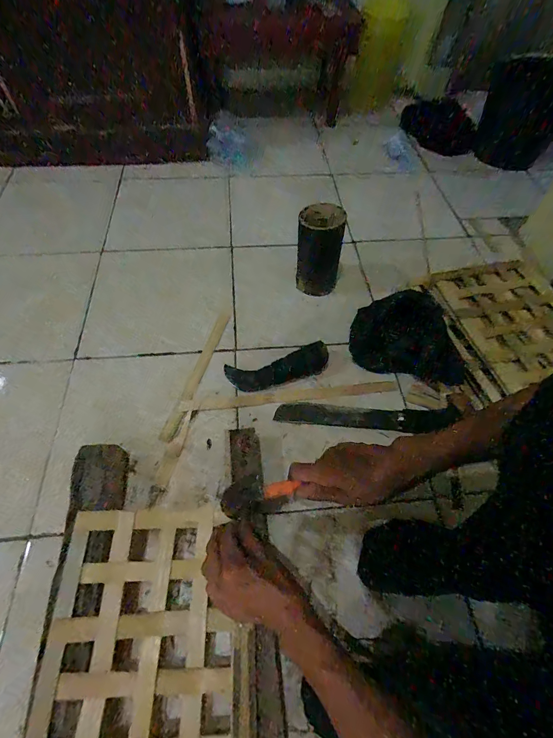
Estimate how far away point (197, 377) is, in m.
0.626
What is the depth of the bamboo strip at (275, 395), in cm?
60.4
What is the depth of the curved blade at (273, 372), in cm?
62.6
